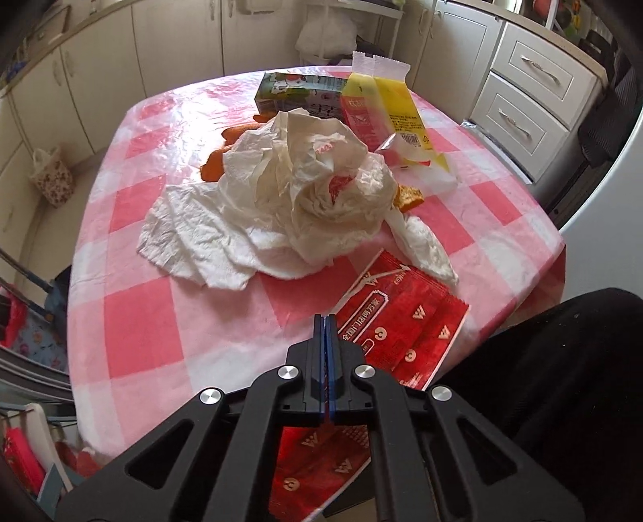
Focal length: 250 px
Question: Which has more distance from the camera: the spot at pixel (458, 150) or the spot at pixel (490, 327)?
Answer: spot at pixel (458, 150)

Question: Which has more distance from the camera: the spot at pixel (283, 269) or the spot at pixel (431, 215)?
Answer: spot at pixel (431, 215)

Question: Find the depth of the spot at pixel (347, 294). Measure in metres. Just the number.
Answer: 0.138

